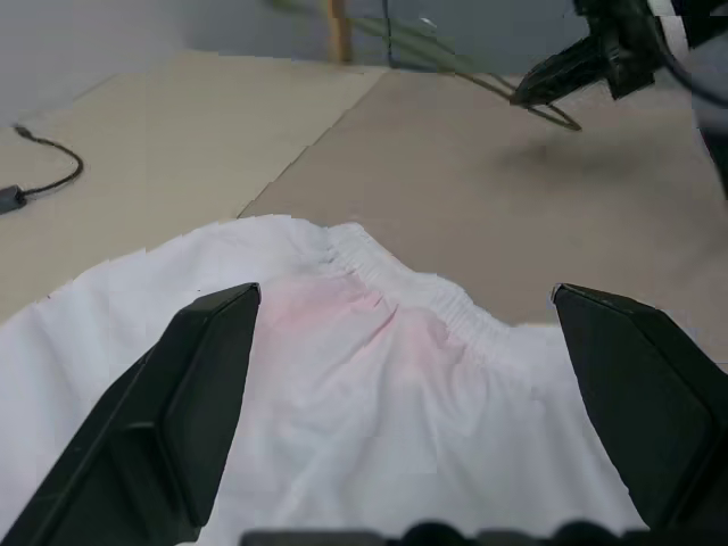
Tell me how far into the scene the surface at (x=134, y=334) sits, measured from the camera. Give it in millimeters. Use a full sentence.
The distance between the lens and the surface at (x=134, y=334) is 284 mm.
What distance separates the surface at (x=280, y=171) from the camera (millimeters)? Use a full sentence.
The range from the camera to the surface at (x=280, y=171) is 451 mm.
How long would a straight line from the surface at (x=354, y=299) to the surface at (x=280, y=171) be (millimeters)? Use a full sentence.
distance from the surface at (x=354, y=299) to the surface at (x=280, y=171) is roughly 219 mm
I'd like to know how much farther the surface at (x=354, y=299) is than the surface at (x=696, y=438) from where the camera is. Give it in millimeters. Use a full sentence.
The depth offset of the surface at (x=354, y=299) relative to the surface at (x=696, y=438) is 225 mm.
